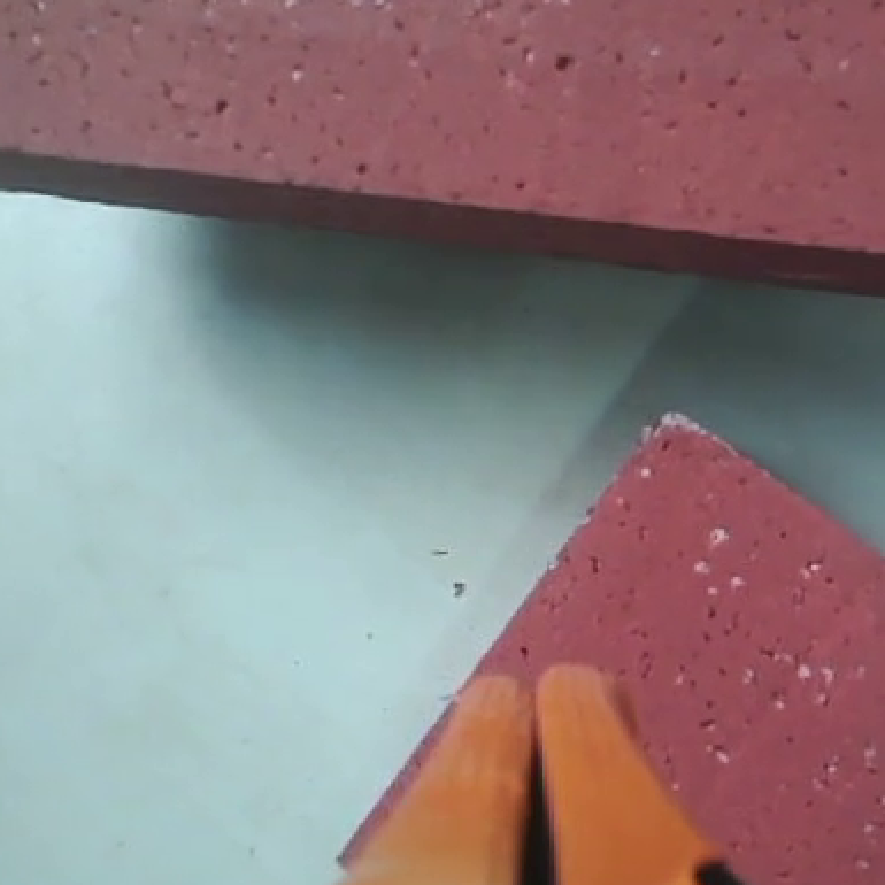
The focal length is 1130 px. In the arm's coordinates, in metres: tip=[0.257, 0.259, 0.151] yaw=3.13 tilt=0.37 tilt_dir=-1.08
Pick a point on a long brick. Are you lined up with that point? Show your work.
Long brick: at (506, 93)
Where the gripper would land: (633, 595)
Offset right in the picture ≈ -0.019 m
Offset up in the picture ≈ 0.089 m
Picture right, in the arm's axes = (cos(yaw), sin(yaw)) = (cos(3.13), sin(3.13)) = (-1.000, 0.012)
Picture up, in the arm's axes = (-sin(yaw), cos(yaw)) = (-0.012, -1.000)
Move = offset right × picture right + offset up × picture up = -0.019 × (-1.000, 0.012) + 0.089 × (-0.012, -1.000) = (0.018, -0.089) m
Target = tip + move = (0.257, 0.259) + (0.018, -0.089) = (0.275, 0.170) m
Length of the move = √(0.018² + (-0.089)²) = 0.091 m
Lined up (within 0.02 m)? 0.091 ≥ 0.02, so no
